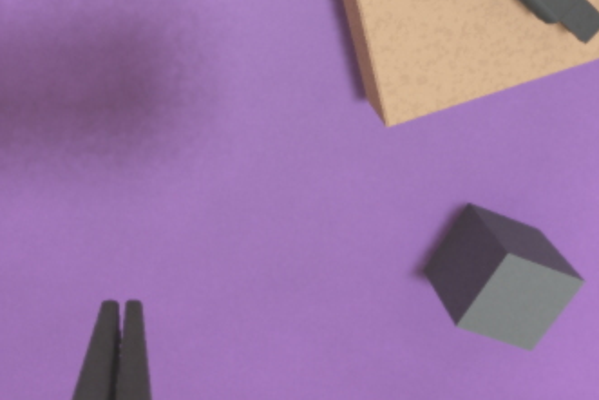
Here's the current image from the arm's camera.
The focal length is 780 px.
the cube @ (x=502, y=277) lateral displacement from the jaws (centimetres)	right by 10.8
range to the cube @ (x=502, y=277) (centimetres)	24.0
